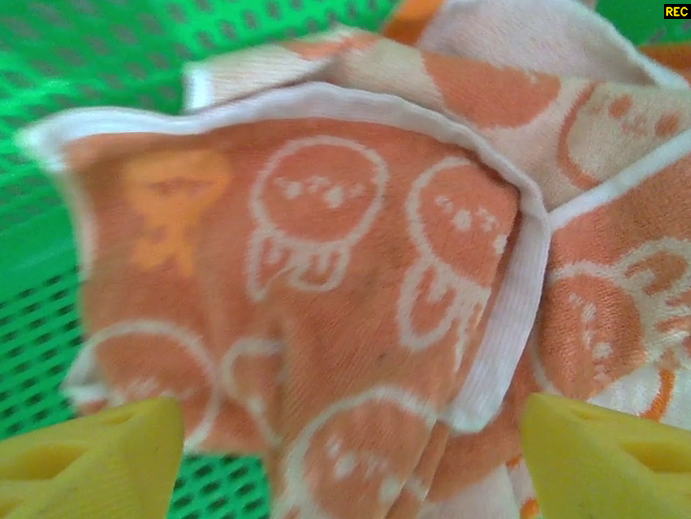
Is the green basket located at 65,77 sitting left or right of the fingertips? Left.
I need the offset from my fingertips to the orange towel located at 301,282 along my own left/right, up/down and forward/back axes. Left: 16 mm, up: 6 mm and forward: 48 mm.
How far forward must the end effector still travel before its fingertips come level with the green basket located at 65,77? 56 mm.
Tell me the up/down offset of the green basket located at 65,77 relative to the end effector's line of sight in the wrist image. Up: 66 mm.
